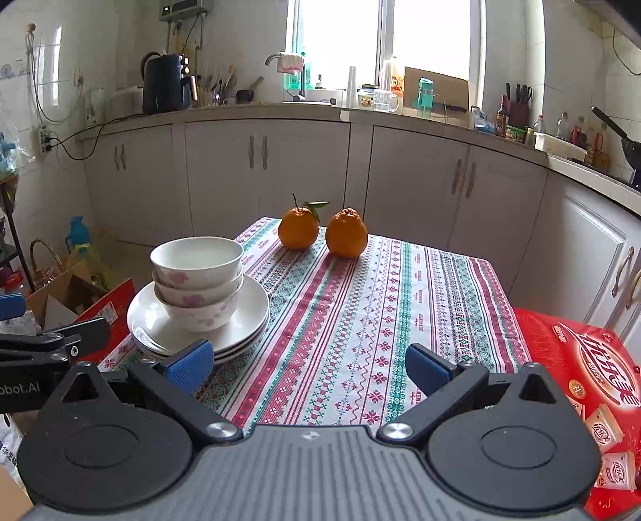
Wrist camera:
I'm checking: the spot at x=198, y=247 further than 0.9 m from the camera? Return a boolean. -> False
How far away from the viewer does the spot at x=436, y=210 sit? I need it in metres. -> 1.102
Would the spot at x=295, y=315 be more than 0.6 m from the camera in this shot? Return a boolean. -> False
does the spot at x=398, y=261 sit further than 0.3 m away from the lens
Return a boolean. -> True
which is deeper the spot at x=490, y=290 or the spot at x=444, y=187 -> spot at x=444, y=187
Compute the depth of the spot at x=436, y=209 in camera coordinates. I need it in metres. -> 1.100
